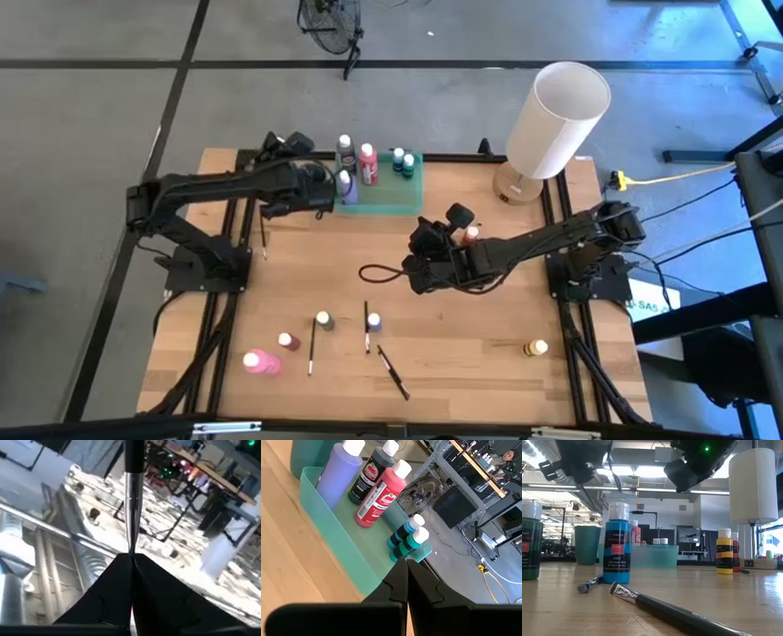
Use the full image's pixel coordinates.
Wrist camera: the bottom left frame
What's the depth to pixel (52, 577), in m? No need to be exact. Tell me briefly.
Approximately 4.0 m.
What's the depth to pixel (103, 545), in m? No need to be exact. Tell me briefly.
Approximately 4.4 m.
What's the depth to pixel (1, 545), in m? No need to be exact. Tell me briefly.
Approximately 3.0 m.
What's the depth to pixel (18, 534), in m? No need to be exact. Tell me briefly.
Approximately 3.5 m.
What's the depth to pixel (239, 527), in m? No need to be exact. Tell me briefly.
Approximately 4.4 m.
